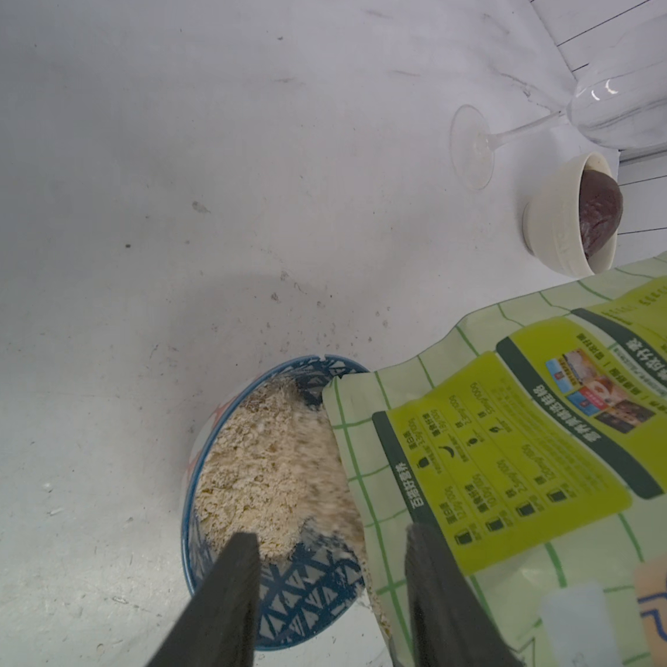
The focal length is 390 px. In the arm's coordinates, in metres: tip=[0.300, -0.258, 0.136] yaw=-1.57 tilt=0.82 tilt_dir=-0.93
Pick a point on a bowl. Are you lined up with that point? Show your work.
Bowl: pixel (307, 587)
Where the gripper would land if lowered straight down: (197, 467)
Error right in the image ≈ 0.061 m
Error up in the image ≈ -0.073 m
Image right, in the arm's axes = (cos(yaw), sin(yaw)) = (cos(-1.57), sin(-1.57)) = (0.001, -1.000)
Image up, in the arm's axes = (-sin(yaw), cos(yaw)) = (1.000, 0.001)
Move = error right × image right + error up × image up = 0.061 × (0.001, -1.000) + (-0.073) × (1.000, 0.001) = (-0.073, -0.061) m
Target = tip + move = (0.300, -0.258) + (-0.073, -0.061) = (0.227, -0.319) m
Length of the move = √((-0.073)² + (-0.061)²) = 0.095 m
Lined up (within 0.02 m)? 0.095 ≥ 0.02, so no
